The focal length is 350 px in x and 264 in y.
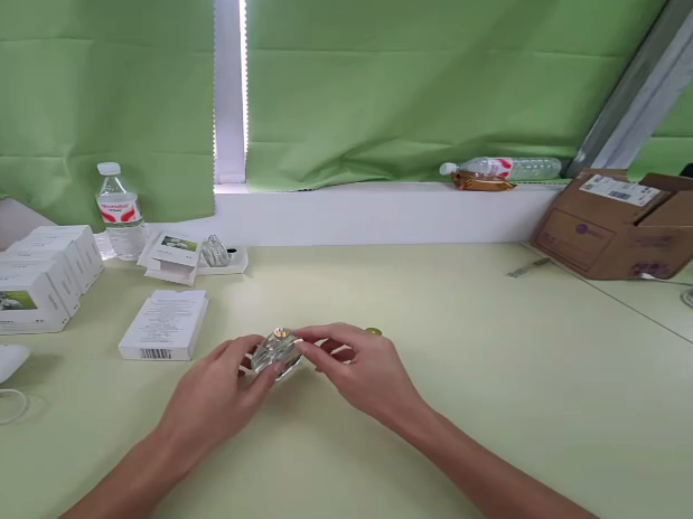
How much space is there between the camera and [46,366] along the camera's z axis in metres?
0.34

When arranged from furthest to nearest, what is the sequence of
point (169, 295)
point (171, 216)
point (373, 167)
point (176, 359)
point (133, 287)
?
point (373, 167) → point (171, 216) → point (133, 287) → point (169, 295) → point (176, 359)

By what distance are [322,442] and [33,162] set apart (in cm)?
61.5

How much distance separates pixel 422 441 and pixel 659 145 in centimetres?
104.8

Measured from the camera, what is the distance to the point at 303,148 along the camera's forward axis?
636 millimetres

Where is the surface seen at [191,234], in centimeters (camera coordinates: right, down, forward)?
(-28.3, -6.0, 59.2)

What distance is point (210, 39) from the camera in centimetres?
44.4

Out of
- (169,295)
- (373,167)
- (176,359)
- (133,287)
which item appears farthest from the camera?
(373,167)

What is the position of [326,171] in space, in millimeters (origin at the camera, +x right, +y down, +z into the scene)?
(-43, -228, 678)

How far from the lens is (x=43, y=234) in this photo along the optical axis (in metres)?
0.43

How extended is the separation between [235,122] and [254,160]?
97 millimetres

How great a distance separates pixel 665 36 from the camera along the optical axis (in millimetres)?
649

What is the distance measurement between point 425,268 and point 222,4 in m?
0.60

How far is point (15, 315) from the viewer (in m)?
0.36

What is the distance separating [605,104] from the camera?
0.75 m

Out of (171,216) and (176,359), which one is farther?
(171,216)

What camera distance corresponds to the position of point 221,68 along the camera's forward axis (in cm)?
48.6

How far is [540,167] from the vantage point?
0.77 m

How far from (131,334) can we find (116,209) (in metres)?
0.28

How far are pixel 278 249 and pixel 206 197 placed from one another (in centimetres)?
17.5

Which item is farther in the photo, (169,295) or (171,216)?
(171,216)

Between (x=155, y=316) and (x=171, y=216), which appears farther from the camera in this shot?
(x=171, y=216)

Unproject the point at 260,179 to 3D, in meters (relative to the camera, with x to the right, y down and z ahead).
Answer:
(-0.167, -0.207, 0.649)
